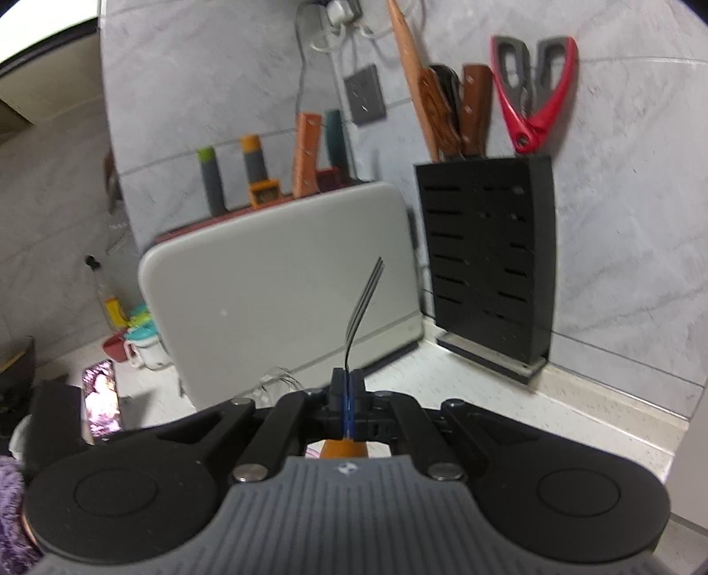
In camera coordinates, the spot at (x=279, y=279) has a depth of 39 cm.
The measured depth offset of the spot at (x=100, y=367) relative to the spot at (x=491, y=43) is 21 cm.
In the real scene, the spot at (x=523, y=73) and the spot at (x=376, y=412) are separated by 33 cm, point to point.
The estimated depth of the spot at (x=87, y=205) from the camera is 69 cm.
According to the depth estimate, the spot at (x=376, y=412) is 10 cm from the camera.
